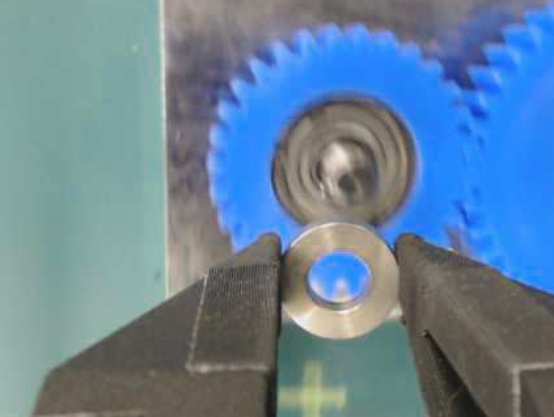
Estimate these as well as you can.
(1) For the blue toothed plastic gear at (258, 119) and the dark plate at (193, 67), which is farther from the camera?
Solution: The dark plate
(2) Give me the range from the camera to the washer at (341, 277). [m]
Solution: ~0.206 m
(3) How far away from the viewer does the threaded steel shaft at (343, 167) sit? [m]
Solution: ~0.192 m
